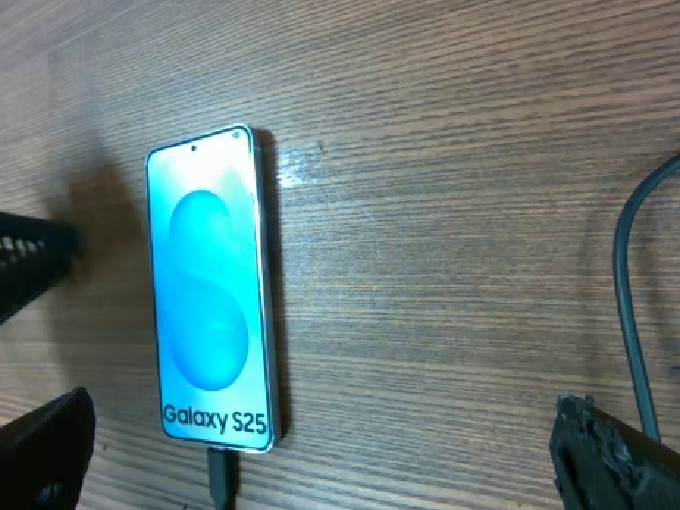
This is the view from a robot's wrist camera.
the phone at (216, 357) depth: 22 cm
